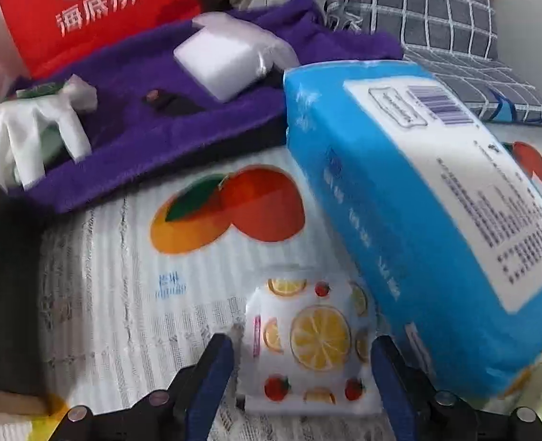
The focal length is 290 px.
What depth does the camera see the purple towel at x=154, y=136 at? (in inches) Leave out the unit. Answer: 5.6
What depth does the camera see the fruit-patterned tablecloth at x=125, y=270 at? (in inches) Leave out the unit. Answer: 5.5
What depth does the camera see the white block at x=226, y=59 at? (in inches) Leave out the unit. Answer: 7.3
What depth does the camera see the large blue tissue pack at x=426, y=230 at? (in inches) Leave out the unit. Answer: 3.2
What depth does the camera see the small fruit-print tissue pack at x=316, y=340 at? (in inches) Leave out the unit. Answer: 4.5
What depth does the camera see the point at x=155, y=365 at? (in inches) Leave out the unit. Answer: 4.5
